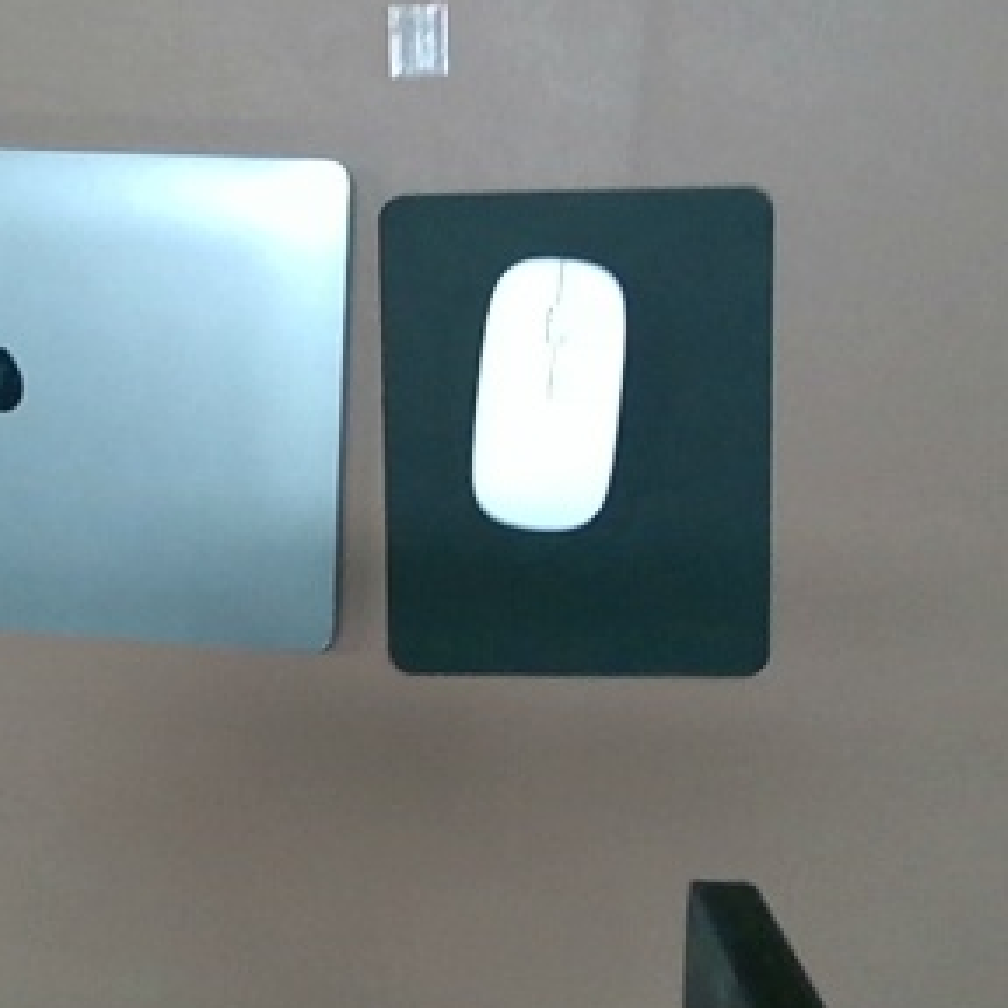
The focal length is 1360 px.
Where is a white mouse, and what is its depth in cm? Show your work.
Position in the image: (554, 341)
Edge pixels: (536, 531), (563, 259)
Span in pixels = √((563 − 536)² + (531 − 259)²) = 273 px
True span ≈ 11.5 cm
Distance from the camera = focal length × true span ÷ span in pixels = 1360 × 11.5 ÷ 273 = 57.3 cm
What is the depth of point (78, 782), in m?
0.616
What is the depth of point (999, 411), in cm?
55.5
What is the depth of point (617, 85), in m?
0.559
